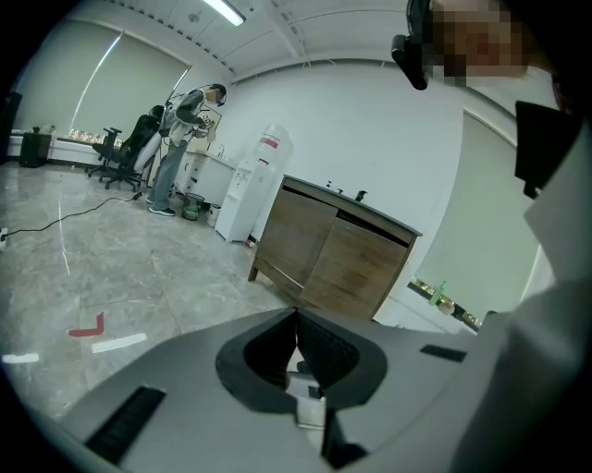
1. Estimate the distance between the camera and the surface at (280, 131). A rough figure will do.
1.3 m
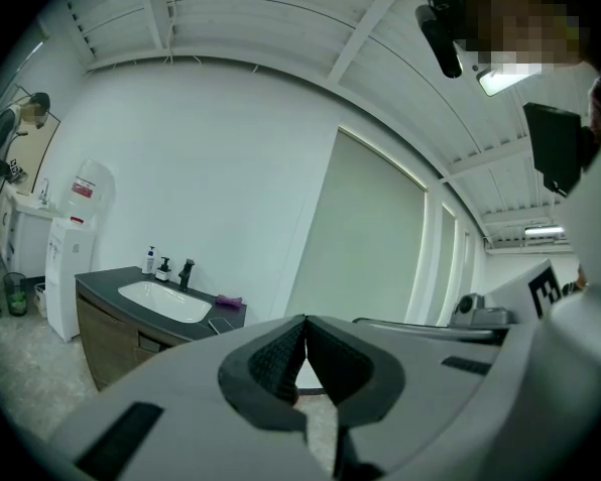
2. Estimate the distance between the camera and the surface at (432, 171). A rough figure will do.
1.6 m
